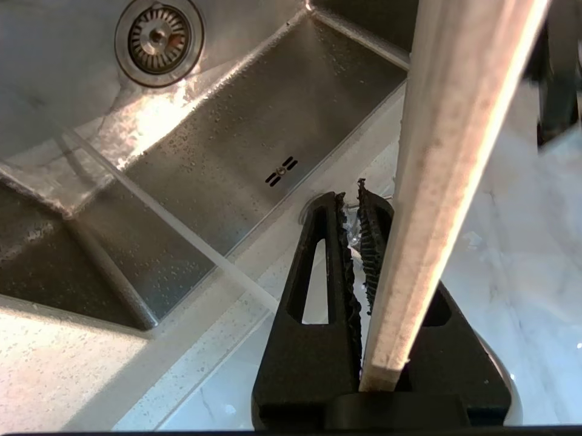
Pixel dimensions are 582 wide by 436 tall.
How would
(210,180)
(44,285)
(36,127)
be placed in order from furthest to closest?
(210,180) → (36,127) → (44,285)

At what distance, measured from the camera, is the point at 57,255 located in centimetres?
42.2

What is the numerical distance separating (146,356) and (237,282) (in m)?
0.136

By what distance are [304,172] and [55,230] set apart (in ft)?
1.020

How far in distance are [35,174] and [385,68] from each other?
0.478m

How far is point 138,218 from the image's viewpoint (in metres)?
0.525

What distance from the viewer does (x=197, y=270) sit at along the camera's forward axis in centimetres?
49.2

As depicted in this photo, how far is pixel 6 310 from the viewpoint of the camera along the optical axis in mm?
278

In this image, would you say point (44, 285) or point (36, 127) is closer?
point (44, 285)

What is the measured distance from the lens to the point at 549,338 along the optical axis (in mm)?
479

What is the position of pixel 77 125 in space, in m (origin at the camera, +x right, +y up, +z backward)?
(-0.250, 0.109, -0.466)

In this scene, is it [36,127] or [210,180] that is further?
[210,180]

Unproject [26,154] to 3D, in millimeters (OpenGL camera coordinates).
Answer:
(-292, 71, -443)

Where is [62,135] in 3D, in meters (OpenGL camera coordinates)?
(-0.264, 0.096, -0.462)

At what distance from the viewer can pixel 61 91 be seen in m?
0.431

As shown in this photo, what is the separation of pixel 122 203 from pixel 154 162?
7.0 cm

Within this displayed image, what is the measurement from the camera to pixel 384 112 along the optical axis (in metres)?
0.540

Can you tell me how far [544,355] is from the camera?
0.473 meters

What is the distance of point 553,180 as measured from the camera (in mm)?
566

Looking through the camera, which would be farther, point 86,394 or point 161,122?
point 161,122

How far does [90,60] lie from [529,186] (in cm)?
60.9

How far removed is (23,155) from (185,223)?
190mm

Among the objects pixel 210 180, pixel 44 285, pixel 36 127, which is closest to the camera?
pixel 44 285
